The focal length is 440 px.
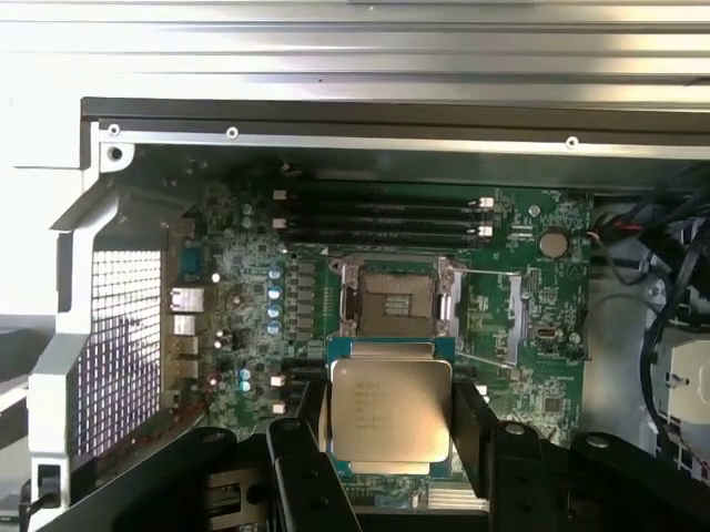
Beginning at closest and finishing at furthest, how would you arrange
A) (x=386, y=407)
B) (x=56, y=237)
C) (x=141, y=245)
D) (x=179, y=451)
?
(x=179, y=451) < (x=386, y=407) < (x=56, y=237) < (x=141, y=245)

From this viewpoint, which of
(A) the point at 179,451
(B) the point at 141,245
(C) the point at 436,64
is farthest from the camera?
(B) the point at 141,245

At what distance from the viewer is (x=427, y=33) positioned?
0.180 metres

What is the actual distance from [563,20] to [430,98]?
6.2 cm

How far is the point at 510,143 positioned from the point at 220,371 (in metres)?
0.268

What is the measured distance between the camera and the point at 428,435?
0.470 ft

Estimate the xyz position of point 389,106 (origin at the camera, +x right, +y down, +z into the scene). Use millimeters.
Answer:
(15, -67, 178)

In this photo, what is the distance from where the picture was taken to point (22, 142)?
0.603 ft

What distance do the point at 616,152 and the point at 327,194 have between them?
199 mm

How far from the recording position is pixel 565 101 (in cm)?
18.0

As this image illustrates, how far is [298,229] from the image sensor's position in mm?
329

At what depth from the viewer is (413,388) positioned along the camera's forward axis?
0.470ft

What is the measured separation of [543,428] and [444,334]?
0.108 m

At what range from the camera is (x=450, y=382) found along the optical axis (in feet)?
0.471

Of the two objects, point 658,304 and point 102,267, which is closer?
point 102,267

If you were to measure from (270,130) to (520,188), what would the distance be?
21.8 centimetres

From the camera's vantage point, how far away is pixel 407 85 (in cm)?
18.3

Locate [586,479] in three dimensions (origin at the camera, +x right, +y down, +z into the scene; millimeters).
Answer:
(51, 46, 95)

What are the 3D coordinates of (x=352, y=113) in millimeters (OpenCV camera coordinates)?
(-1, -65, 179)

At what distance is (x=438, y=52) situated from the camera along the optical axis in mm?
180

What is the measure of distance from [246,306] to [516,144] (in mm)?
232

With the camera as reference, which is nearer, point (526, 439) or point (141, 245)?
point (526, 439)
